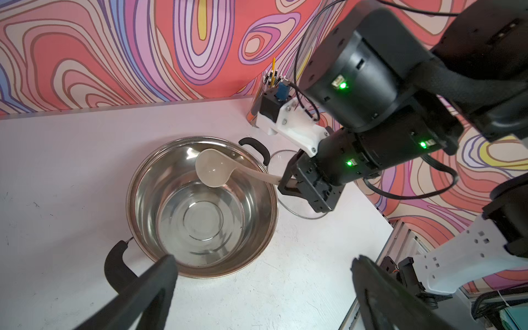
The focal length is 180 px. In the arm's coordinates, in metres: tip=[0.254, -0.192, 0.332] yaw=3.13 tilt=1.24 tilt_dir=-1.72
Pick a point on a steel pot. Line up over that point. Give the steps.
Steel pot: pixel (168, 174)
Where the gripper would land: (193, 320)
Gap right in the image ≈ -0.111 m
Gap up in the image ≈ 0.215 m
Image right, in the arm's axes = (cos(yaw), sin(yaw)) = (cos(3.13), sin(3.13)) = (-1.000, 0.012)
Image up, in the arm's axes = (-sin(yaw), cos(yaw)) = (-0.012, -1.000)
Move = gap right × image right + gap up × image up = -0.111 × (-1.000, 0.012) + 0.215 × (-0.012, -1.000) = (0.108, -0.216) m
New position = tip + move = (0.254, -0.192) + (0.108, -0.216) = (0.362, -0.408) m
Length of the move = √(0.108² + (-0.216)²) = 0.241 m
Already lined up (within 0.02 m)? 0.241 ≥ 0.02, so no
